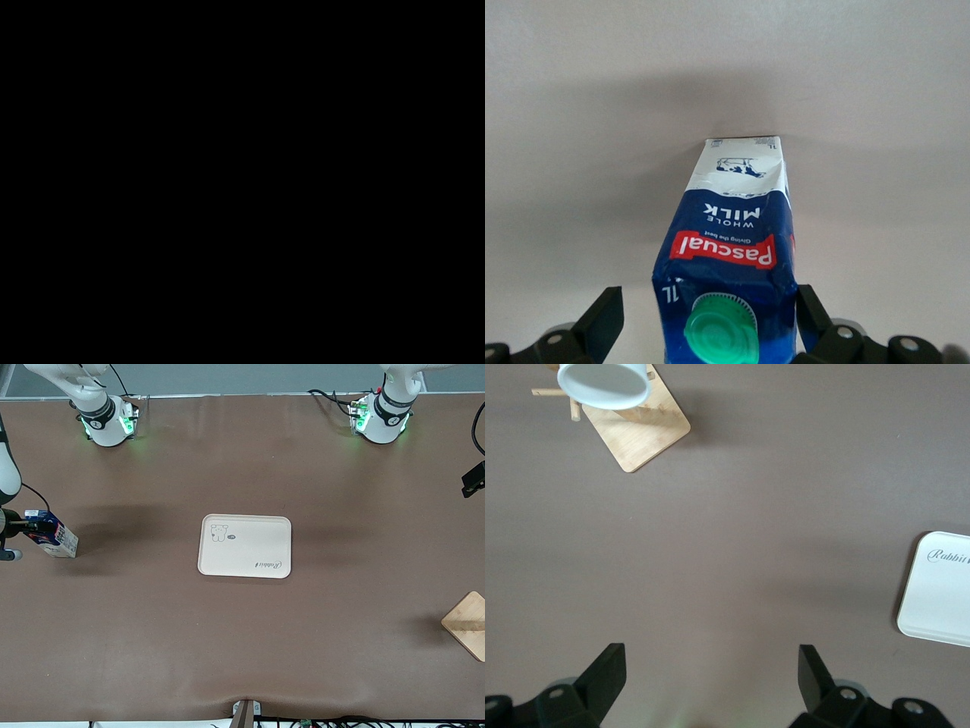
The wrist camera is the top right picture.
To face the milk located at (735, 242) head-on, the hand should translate one centimetre right and three centimetres up.
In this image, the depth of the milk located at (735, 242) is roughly fifteen centimetres.
